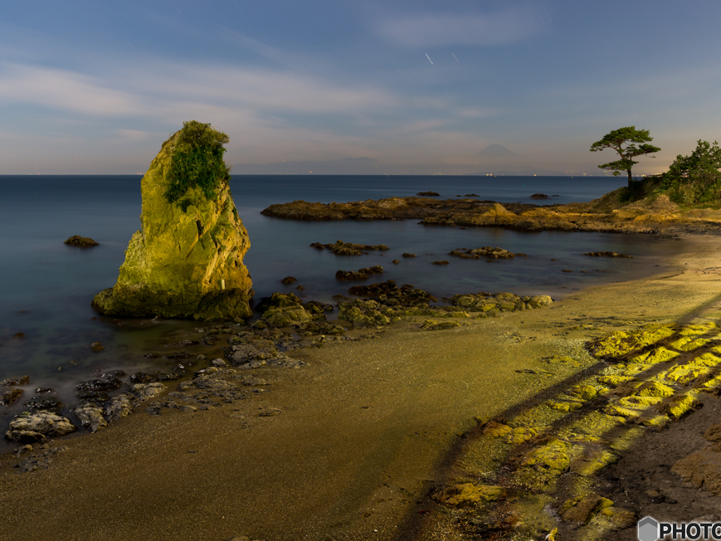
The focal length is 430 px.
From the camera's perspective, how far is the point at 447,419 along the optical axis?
9405 millimetres

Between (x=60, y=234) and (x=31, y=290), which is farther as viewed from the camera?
(x=60, y=234)

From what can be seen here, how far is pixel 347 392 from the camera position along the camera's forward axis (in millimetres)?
11034

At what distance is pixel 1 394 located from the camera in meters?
11.9

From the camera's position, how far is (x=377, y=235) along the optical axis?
52766 millimetres

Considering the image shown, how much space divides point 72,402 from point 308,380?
6.39 m

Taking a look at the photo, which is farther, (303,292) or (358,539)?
(303,292)

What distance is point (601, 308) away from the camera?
18973mm

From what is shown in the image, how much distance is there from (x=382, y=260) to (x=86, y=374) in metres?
25.3

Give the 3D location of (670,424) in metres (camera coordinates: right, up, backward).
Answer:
(5.90, -2.92, -8.17)

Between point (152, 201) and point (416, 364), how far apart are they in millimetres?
14491

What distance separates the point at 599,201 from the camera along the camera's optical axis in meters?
67.0

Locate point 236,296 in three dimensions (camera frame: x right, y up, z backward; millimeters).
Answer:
(-5746, -1215, -19892)

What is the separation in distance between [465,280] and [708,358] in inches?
713

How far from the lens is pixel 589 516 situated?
6.06 metres

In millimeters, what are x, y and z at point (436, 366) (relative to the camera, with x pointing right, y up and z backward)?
(2184, -2775, -12422)

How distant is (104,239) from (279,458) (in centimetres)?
4365

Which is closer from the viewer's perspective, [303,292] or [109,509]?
[109,509]

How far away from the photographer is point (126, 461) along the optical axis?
27.2 ft

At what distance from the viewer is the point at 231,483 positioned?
7.56 m

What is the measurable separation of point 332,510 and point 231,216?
57.9 feet

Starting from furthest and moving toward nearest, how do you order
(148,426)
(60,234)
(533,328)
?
(60,234) → (533,328) → (148,426)

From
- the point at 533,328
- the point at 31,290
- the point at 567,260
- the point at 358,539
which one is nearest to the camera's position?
the point at 358,539
